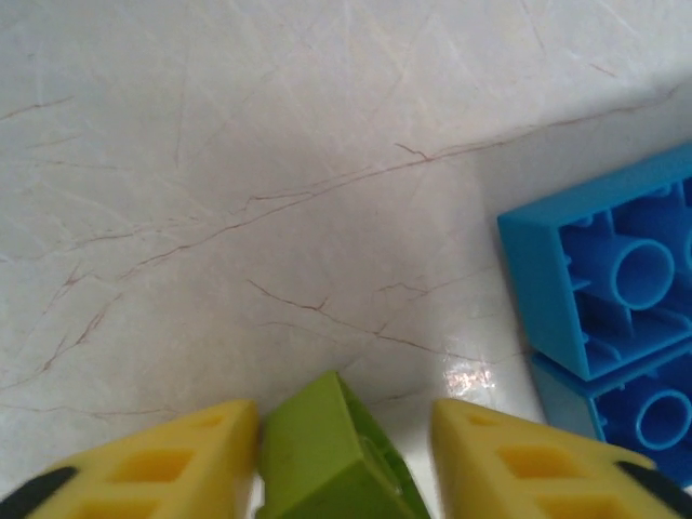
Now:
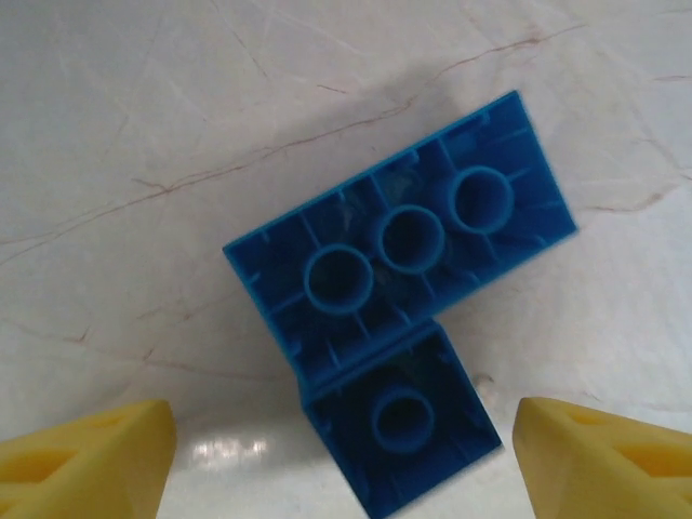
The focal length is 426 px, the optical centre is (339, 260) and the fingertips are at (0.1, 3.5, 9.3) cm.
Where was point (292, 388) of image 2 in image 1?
[517, 372]
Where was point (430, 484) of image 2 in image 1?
[681, 482]
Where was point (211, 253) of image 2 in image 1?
[459, 230]
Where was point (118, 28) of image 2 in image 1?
out of view
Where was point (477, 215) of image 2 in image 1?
out of view
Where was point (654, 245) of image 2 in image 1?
out of view
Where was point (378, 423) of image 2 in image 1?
[642, 419]
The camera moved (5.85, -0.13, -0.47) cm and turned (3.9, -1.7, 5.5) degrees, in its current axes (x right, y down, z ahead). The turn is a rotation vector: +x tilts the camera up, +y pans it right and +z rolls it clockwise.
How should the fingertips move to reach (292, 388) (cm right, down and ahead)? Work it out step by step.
Same point in image 1: (517, 372)
Lens distortion: small
Without the rotation = (517, 372) rotated by (-3.9, 1.7, -5.5) degrees = (547, 386)
Shift in x = 547 − 292 = 255 px
Pixels from centre = 547 − 339 = 208 px
Depth = (focal length × move right − pixels from centre × move ahead) / shift = (426 × 5.85 − 208 × (-0.47)) / 255 = (2492.1 − (-97.76)) / 255 = 2589.86 / 255 = 10.2 cm
Right of the camera = (x − centre x) × depth / focal length = (292 − 339) × 10.2 / 426 = -1.1 cm
Down from the camera = (y − centre y) × depth / focal length = (388 − 260) × 10.2 / 426 = 3.1 cm
Offset = (right, down, depth) − fingertips = (-1.1, 3.1, 10.2) − (0.1, 3.5, 9.3) = (-1.2, -0.4, 0.9) cm
Between the fingers? maybe
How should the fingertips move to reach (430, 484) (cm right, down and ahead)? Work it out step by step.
Same point in image 1: (681, 482)
Lens distortion: small
Without the rotation = (681, 482) rotated by (-3.9, 1.7, -5.5) degrees = (738, 489)
Shift in x = 738 − 430 = 308 px
Pixels from centre = 738 − 339 = 399 px
Depth = (focal length × move right − pixels from centre × move ahead) / shift = (426 × 5.85 − 399 × (-0.47)) / 308 = (2492.1 − (-187.53)) / 308 = 2679.63 / 308 = 8.7 cm
Right of the camera = (x − centre x) × depth / focal length = (430 − 339) × 8.7 / 426 = 1.9 cm
Down from the camera = (y − centre y) × depth / focal length = (484 − 260) × 8.7 / 426 = 4.6 cm
Offset = (right, down, depth) − fingertips = (1.9, 4.6, 8.7) − (0.1, 3.5, 9.3) = (1.8, 1.1, -0.6) cm
Between the fingers? yes
